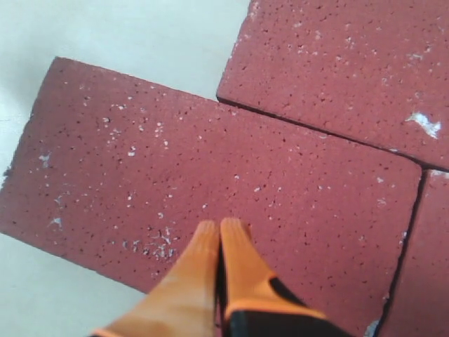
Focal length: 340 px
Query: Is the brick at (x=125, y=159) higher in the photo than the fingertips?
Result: Yes.
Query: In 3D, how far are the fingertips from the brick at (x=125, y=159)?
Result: 11.2 centimeters, roughly.
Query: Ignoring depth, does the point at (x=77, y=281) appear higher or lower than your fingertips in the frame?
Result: The point at (x=77, y=281) is lower in the frame.
